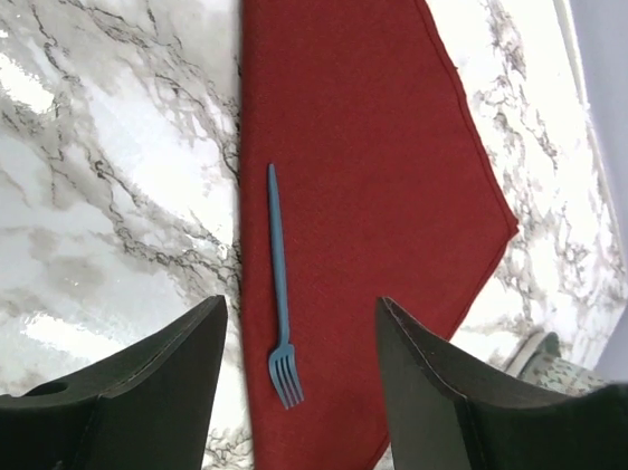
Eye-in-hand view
Taking depth into account, what's the distance between point (171, 57) and point (582, 68), in centimeters? Leave out the unit.

48.3

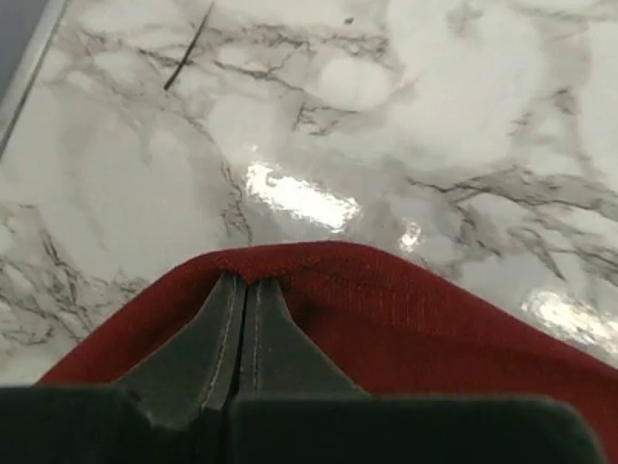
Taking depth into account, what's the distance between point (11, 248) and point (607, 131), in centimeters? Leave out the unit.

30.1

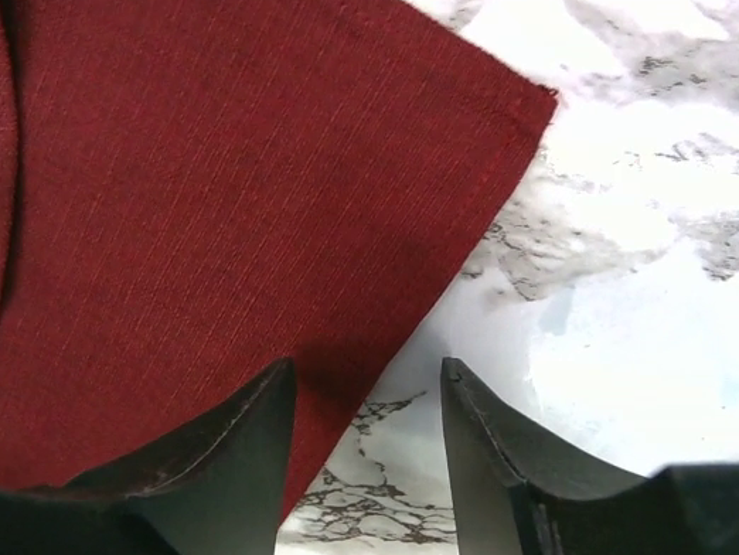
Taking depth into account, what's the distance between point (711, 394) and point (186, 126), in centimeters? Leave out the unit.

15.3

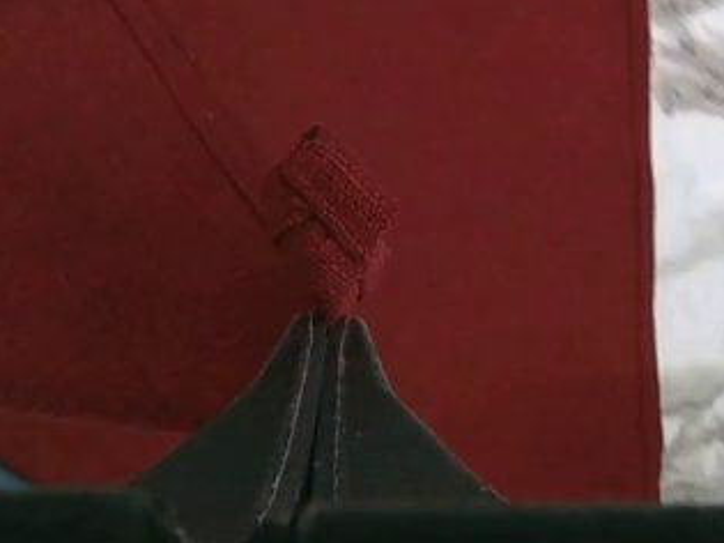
Taking depth into account, what's the distance between point (573, 215) and point (233, 228), in centimeters? Leave out the unit.

14.9

